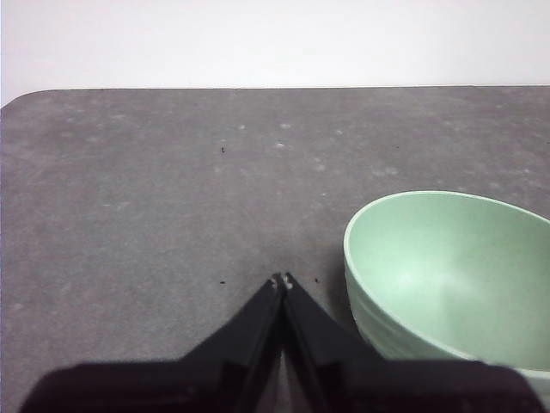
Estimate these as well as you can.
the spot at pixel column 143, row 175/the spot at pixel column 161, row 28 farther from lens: the spot at pixel column 161, row 28
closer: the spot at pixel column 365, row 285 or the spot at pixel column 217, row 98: the spot at pixel column 365, row 285
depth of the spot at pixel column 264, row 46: 73.3 cm
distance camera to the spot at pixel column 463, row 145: 54.8 cm
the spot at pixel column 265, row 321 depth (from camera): 9.6 cm
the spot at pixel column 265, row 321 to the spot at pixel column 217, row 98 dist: 66.3 cm
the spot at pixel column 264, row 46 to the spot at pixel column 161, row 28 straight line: 18.5 cm
